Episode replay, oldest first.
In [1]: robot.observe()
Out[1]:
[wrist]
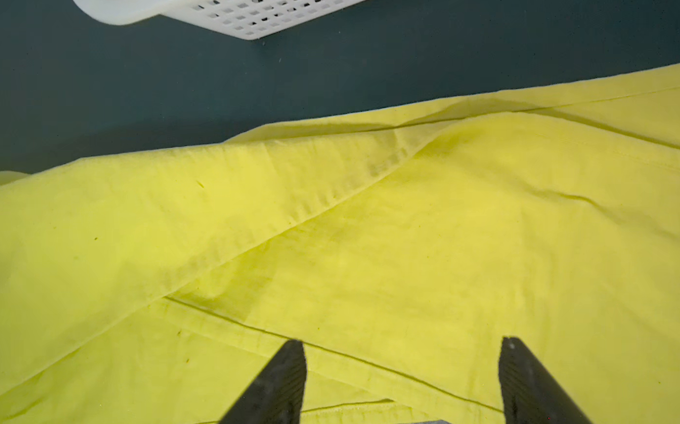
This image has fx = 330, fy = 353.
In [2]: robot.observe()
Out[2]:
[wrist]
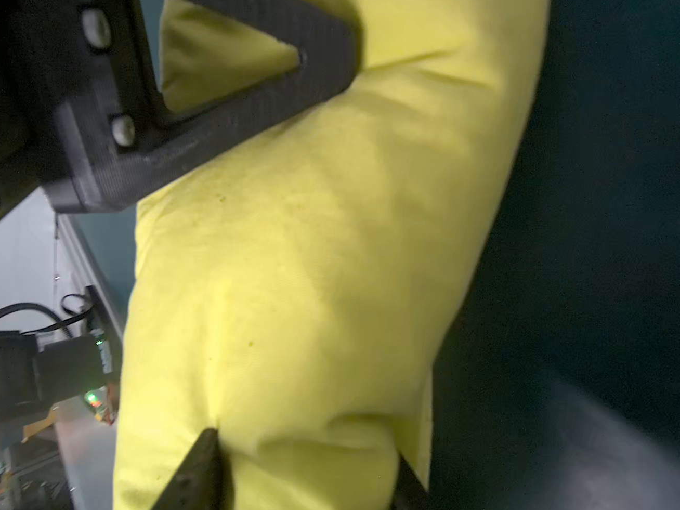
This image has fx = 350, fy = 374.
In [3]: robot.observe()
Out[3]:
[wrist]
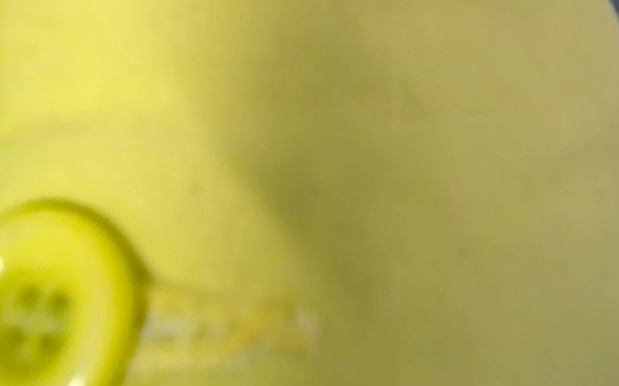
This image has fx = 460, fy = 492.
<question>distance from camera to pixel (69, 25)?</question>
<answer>Pixel (69, 25) lies at roughly 0.048 metres from the camera.</answer>
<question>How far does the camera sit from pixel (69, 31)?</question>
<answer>The depth at pixel (69, 31) is 0.048 metres.</answer>
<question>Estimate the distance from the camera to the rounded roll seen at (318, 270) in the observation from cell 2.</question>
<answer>Looking through the camera, the rounded roll seen at (318, 270) in the observation from cell 2 is about 0.083 metres away.</answer>
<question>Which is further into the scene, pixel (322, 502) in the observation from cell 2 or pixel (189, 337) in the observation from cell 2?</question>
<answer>From the camera's viewpoint, the farther of pixel (322, 502) in the observation from cell 2 and pixel (189, 337) in the observation from cell 2 is pixel (189, 337) in the observation from cell 2.</answer>
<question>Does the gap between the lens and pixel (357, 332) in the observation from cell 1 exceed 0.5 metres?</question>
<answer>No.</answer>
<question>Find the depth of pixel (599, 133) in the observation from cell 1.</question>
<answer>Pixel (599, 133) in the observation from cell 1 appears at a camera distance of 0.190 metres.</answer>
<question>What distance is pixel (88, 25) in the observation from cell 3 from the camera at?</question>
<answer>Pixel (88, 25) in the observation from cell 3 has a depth from the camera of 0.048 metres.</answer>
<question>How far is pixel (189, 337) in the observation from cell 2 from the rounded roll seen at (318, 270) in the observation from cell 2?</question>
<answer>The direct distance between pixel (189, 337) in the observation from cell 2 and the rounded roll seen at (318, 270) in the observation from cell 2 works out to 0.042 metres.</answer>
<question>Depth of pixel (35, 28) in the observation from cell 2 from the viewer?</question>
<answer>The range from the camera to pixel (35, 28) in the observation from cell 2 is 0.064 metres.</answer>
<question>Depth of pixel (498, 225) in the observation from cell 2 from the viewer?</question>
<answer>Measured from the camera, pixel (498, 225) in the observation from cell 2 is 0.123 metres away.</answer>
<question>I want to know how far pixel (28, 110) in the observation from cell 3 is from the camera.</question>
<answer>Pixel (28, 110) in the observation from cell 3 appears at a camera distance of 0.050 metres.</answer>
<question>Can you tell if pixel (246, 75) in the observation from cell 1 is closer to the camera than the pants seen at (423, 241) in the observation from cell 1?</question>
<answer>No.</answer>
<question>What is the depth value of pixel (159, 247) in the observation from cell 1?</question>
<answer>Along the camera's viewing axis, pixel (159, 247) in the observation from cell 1 is 0.271 metres out.</answer>
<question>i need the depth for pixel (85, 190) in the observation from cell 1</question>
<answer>Seen from the camera, pixel (85, 190) in the observation from cell 1 lies at a depth of 0.270 metres.</answer>
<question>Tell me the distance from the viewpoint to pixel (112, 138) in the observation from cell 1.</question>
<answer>The distance from the camera to pixel (112, 138) in the observation from cell 1 is 0.325 metres.</answer>
